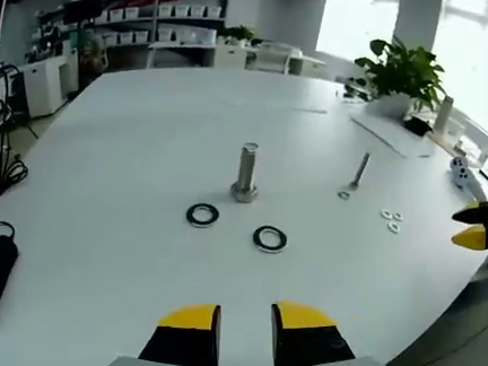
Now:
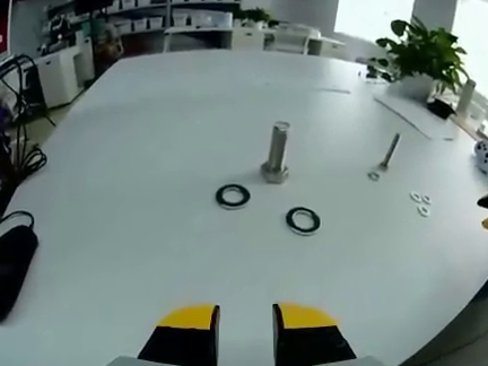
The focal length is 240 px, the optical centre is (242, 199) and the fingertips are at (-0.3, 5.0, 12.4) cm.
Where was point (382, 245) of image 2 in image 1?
[350, 262]
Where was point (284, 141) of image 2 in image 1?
[252, 162]
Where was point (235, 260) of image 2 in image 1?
[203, 276]
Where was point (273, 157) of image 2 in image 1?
[242, 178]
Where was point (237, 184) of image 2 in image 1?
[207, 203]
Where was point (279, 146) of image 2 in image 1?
[248, 167]
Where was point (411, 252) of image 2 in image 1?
[380, 268]
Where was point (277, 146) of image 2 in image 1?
[246, 167]
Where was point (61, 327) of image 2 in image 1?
[42, 335]
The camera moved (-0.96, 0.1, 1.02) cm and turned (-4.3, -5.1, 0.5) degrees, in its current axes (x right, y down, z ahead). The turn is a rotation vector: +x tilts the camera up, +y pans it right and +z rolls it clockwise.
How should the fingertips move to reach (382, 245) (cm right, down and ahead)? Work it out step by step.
In image 1: (350, 262)
Lens distortion: too large to triangulate
Depth by eye ≈ 21.7 cm
Right of the camera ≈ 14.7 cm
Down from the camera ≈ 4.9 cm
From the fingertips = (right, down, depth) - fingertips = (14.7, 4.9, 21.7) - (-0.3, 5.0, 12.4) = (15.0, -0.1, 9.3) cm
Between the fingers? no
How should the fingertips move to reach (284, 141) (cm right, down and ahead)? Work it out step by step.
In image 1: (252, 162)
Lens distortion: small
Corrected for the turn = (252, 162) rotated by (4.3, 5.1, -0.5) degrees = (273, 143)
Parallax in x = 273 - 284 = -11 px
Pixels from centre = 273 - 242 = 31 px
Depth = (focal length * move right - pixels from centre * move ahead) / parallax = (240 * (-0.96) - 31 * 1.02) / (-11) = (-230.4 - 31.62) / (-11) = -262.02 / (-11) = 23.8 cm
Right of the camera ≈ 4.3 cm
Down from the camera ≈ -5.9 cm
From the fingertips = (right, down, depth) - fingertips = (4.3, -5.9, 23.8) - (-0.3, 5.0, 12.4) = (4.6, -10.9, 11.4) cm
Between the fingers? no
